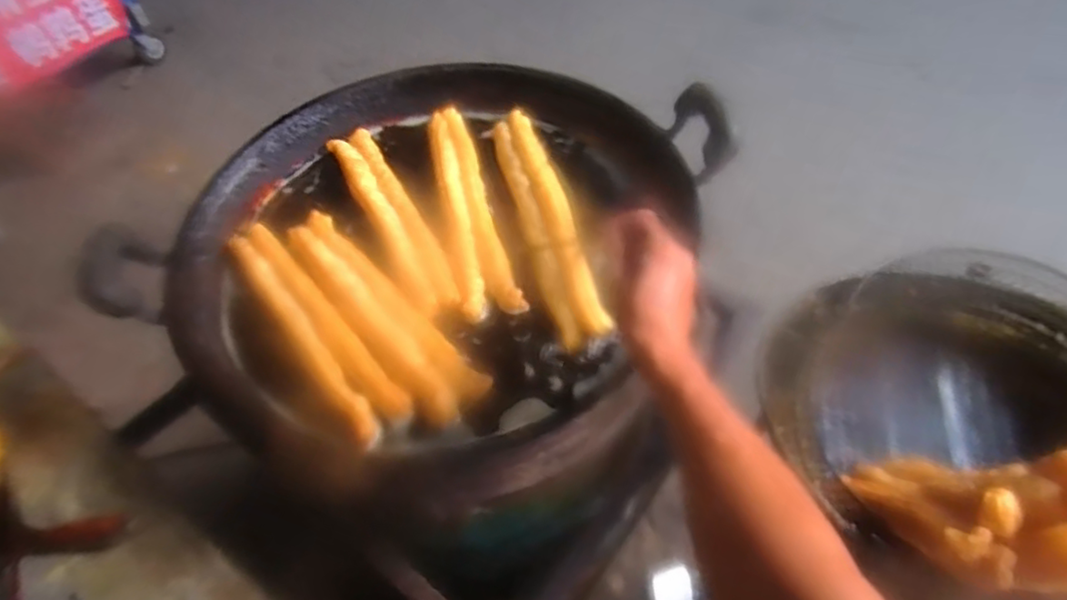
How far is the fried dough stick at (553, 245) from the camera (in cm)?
81.1
